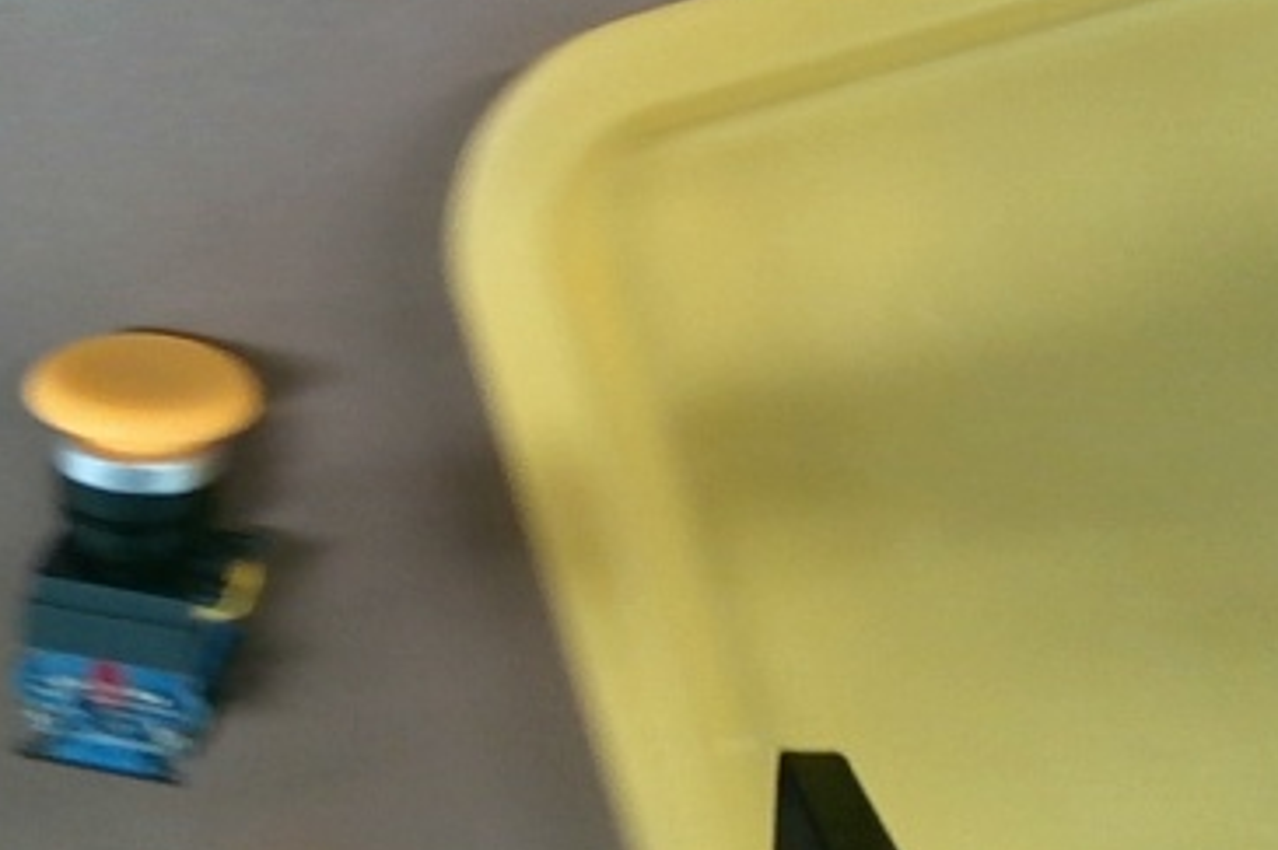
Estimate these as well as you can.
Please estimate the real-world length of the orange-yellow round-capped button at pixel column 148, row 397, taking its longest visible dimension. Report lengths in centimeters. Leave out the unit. 4.2
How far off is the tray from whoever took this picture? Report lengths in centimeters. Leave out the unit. 24.8
